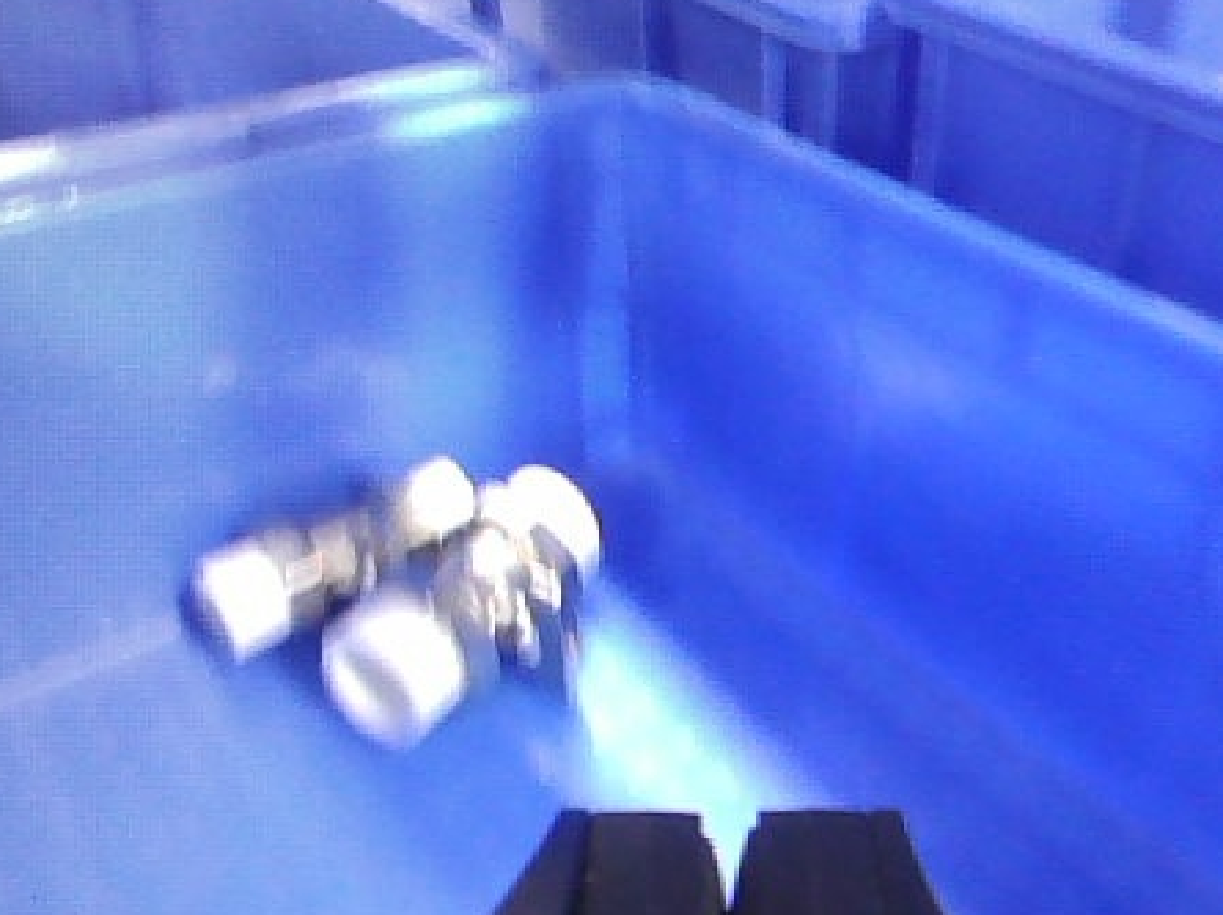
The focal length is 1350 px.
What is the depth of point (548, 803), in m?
0.405
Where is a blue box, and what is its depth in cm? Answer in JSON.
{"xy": [1213, 655], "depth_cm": 35.2}
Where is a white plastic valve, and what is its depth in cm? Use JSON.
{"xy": [394, 658], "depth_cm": 41.7}
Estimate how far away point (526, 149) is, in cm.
47.3
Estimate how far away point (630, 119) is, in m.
0.487
